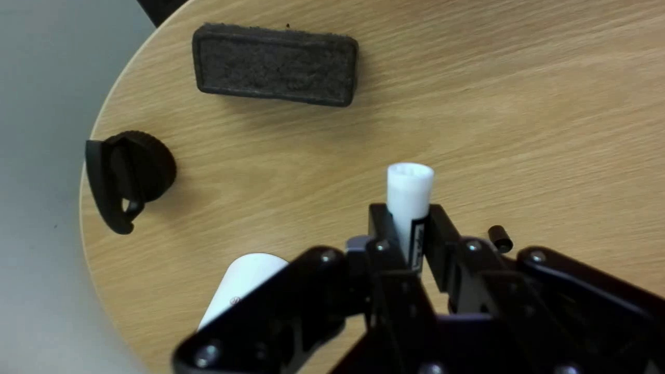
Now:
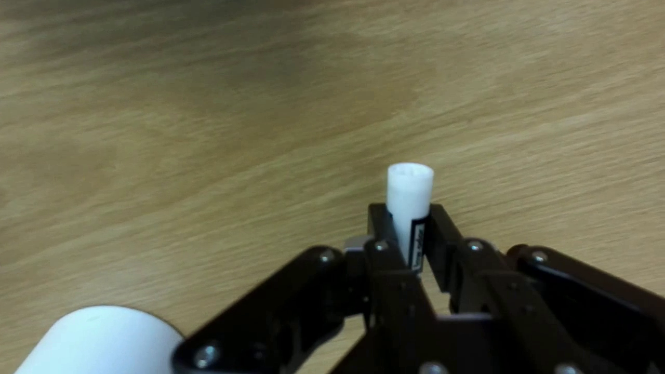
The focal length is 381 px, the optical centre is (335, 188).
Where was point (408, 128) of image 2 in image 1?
[427, 160]
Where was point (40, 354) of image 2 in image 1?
[233, 274]
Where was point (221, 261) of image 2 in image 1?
[323, 230]
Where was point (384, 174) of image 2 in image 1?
hidden
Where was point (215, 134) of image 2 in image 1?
[325, 164]
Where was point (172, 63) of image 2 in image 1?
[308, 130]
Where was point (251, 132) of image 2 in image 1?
[344, 162]
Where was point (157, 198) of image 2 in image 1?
[293, 195]
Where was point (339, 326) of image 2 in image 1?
on the gripper
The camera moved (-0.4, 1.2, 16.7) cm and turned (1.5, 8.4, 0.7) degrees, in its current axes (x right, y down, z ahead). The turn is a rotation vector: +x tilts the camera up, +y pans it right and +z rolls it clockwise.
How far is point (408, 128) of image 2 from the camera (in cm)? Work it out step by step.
In image 1: (427, 160)
Lens distortion: small
Without the rotation = (427, 160) rotated by (-1.5, -8.4, -0.7) degrees = (369, 170)
Disparity in y = 170 - 128 = 42 px
Pixels from centre = 170 - 188 = -18 px
Depth = (focal length * move down - pixels from centre * move ahead) / disparity = (381 * 1.2 - (-18) * 16.7) / 42 = (457.2 - (-300.6)) / 42 = 757.8 / 42 = 18.0 cm
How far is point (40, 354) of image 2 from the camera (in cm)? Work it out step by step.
In image 1: (233, 274)
Lens distortion: small
Without the rotation = (233, 274) rotated by (-1.5, -8.4, -0.7) degrees = (171, 291)
Disparity in x = 171 - 40 = 131 px
Pixels from centre = 171 - 335 = -164 px
Depth = (focal length * move right - pixels from centre * move ahead) / disparity = (381 * (-0.4) - (-164) * 16.7) / 131 = (-152.4 - (-2738.8)) / 131 = 2586.4 / 131 = 19.7 cm
